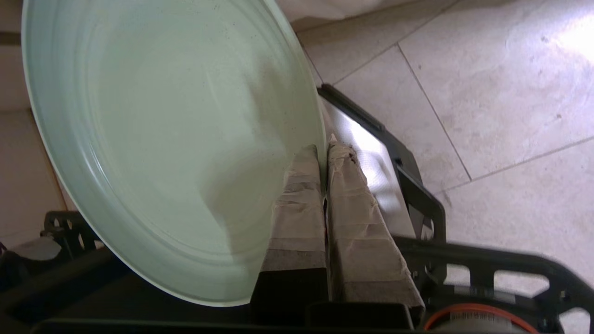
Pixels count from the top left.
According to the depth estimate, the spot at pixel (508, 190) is 61 centimeters from the camera.
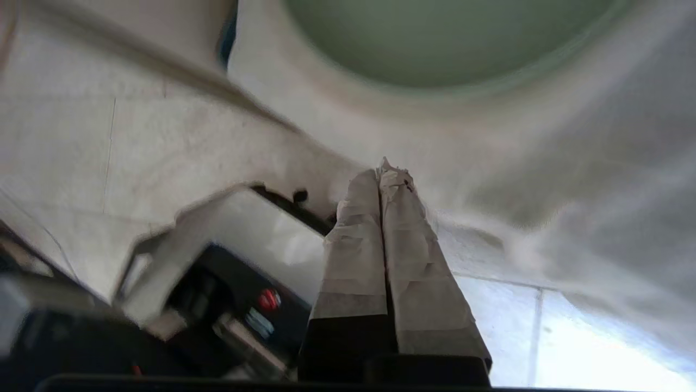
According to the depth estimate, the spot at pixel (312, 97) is 22 centimeters from the camera.
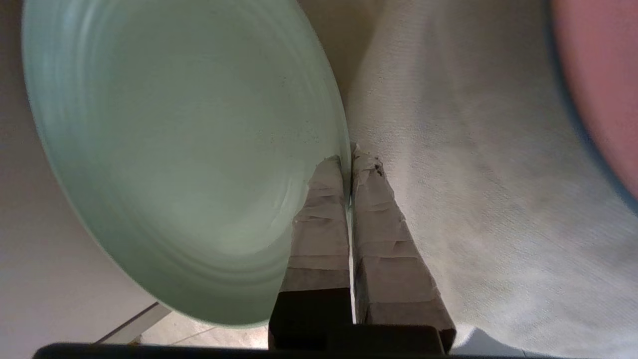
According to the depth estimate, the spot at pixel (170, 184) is 21 centimeters from the camera.
